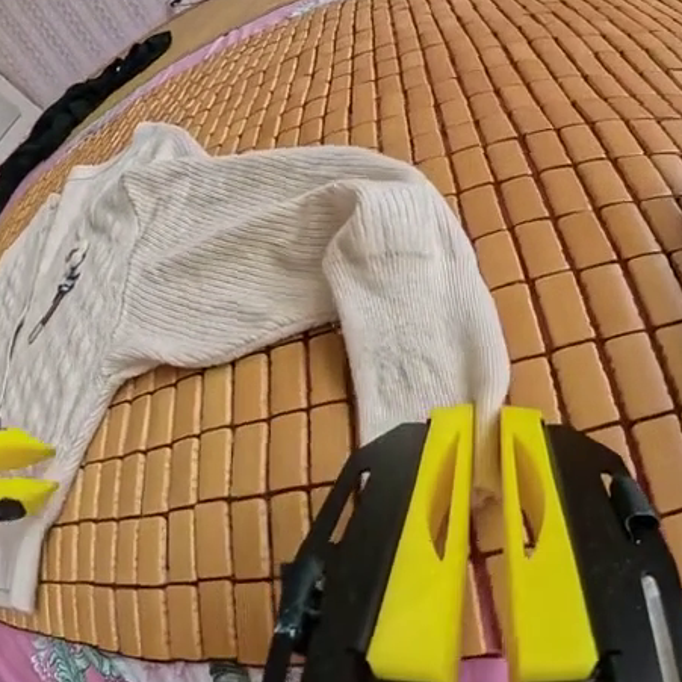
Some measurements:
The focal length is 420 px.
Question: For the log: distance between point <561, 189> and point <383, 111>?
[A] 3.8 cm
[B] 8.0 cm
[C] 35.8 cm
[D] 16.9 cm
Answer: [D]

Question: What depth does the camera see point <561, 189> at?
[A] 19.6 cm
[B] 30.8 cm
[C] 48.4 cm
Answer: [A]

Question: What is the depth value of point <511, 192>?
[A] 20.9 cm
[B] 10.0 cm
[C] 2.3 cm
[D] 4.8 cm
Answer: [A]

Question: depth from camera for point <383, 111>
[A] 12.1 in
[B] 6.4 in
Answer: [A]

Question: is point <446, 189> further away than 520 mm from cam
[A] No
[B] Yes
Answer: [A]

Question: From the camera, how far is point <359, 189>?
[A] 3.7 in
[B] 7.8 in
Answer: [B]

